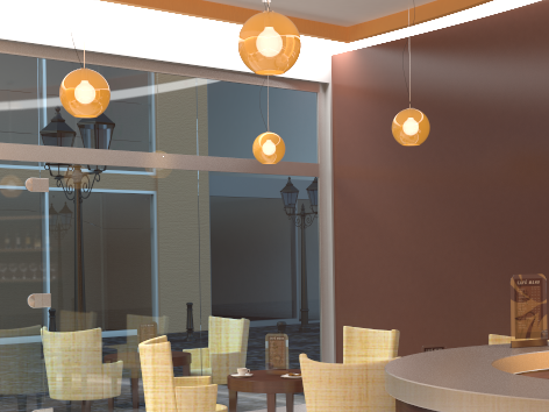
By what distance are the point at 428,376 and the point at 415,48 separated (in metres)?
6.19

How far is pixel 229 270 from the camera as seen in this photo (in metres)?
10.3

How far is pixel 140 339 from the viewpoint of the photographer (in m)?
9.61

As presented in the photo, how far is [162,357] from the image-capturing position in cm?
777

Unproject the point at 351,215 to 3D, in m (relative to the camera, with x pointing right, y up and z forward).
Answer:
(0.82, -0.11, 10.84)

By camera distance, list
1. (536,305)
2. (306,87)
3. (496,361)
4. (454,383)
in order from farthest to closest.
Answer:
(306,87), (536,305), (496,361), (454,383)

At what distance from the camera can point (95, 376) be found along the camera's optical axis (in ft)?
30.5

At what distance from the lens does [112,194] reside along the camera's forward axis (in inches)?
375

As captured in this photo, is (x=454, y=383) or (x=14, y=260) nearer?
(x=454, y=383)

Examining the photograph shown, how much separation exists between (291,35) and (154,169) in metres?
5.16

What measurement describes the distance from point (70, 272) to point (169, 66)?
220cm

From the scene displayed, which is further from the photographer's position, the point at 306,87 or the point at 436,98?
the point at 306,87

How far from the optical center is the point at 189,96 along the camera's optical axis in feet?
33.1

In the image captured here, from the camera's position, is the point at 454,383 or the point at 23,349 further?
the point at 23,349

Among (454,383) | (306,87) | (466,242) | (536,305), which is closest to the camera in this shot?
(454,383)

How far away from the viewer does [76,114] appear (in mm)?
6270

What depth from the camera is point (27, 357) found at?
29.3 feet

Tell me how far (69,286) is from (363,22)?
13.0ft

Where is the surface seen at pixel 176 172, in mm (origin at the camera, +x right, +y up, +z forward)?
(-933, 312, 9960)

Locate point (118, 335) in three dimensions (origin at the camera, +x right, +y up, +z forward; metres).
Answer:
(-1.43, -1.19, 9.48)

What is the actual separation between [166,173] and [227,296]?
1.36m

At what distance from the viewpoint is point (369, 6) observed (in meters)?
9.85

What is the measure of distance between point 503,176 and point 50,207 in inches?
158
